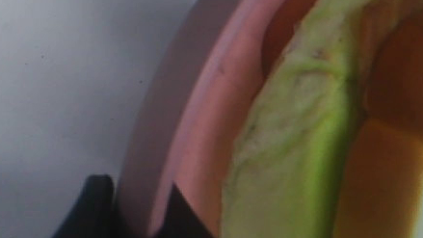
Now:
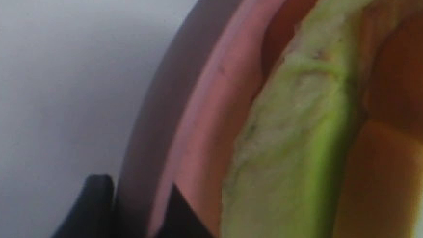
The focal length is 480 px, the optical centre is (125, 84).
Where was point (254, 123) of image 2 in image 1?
moved
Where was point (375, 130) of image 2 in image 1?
moved
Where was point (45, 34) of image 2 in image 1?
out of view
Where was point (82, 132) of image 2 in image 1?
out of view
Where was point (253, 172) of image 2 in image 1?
moved
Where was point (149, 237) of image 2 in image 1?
on the gripper
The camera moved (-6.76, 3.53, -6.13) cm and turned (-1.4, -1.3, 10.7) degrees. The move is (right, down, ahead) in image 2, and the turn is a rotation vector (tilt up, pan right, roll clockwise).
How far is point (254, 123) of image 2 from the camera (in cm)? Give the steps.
In image 1: it moved, so can't triangulate
Estimated depth ~ 13.2 cm
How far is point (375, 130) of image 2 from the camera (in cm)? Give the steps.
In image 1: it moved, so can't triangulate
Estimated depth ~ 12.5 cm
